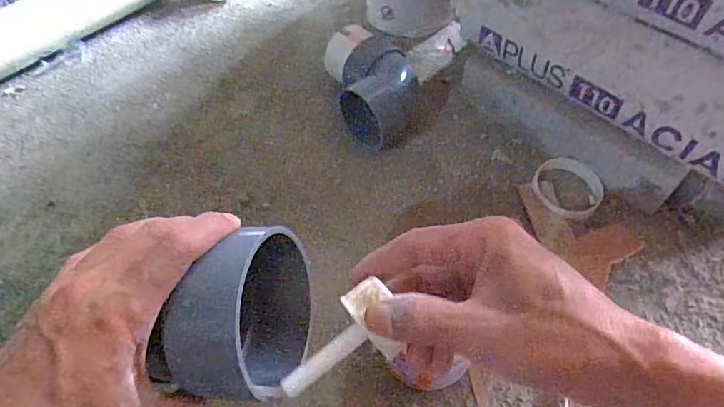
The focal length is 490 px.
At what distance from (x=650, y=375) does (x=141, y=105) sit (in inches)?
31.81

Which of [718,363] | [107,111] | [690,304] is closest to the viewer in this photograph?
[718,363]

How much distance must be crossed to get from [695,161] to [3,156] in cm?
96.5

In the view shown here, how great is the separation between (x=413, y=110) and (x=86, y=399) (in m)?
0.610

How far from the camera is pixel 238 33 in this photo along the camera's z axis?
95.1 centimetres

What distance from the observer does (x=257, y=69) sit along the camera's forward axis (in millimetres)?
870

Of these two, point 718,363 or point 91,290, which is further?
point 91,290

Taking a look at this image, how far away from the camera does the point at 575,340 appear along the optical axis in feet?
0.694

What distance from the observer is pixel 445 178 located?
0.713m

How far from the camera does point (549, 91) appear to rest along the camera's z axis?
67.8 cm

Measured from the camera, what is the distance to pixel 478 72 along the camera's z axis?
0.744 meters

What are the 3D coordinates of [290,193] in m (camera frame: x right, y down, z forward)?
(-0.101, -0.014, 0.699)

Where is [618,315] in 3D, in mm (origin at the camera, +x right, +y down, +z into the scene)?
(112, 49, 215)

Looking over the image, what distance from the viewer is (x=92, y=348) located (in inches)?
8.74

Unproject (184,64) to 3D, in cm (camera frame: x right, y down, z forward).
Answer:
(-31.8, -24.9, 88.5)

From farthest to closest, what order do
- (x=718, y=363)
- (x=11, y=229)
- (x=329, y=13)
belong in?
(x=329, y=13)
(x=11, y=229)
(x=718, y=363)

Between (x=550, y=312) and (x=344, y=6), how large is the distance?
901 millimetres

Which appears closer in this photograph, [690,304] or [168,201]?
[690,304]

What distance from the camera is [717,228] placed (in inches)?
25.65

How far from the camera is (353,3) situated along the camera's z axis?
99.1 cm

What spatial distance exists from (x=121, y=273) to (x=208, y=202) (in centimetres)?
45.5

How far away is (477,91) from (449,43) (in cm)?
19.8
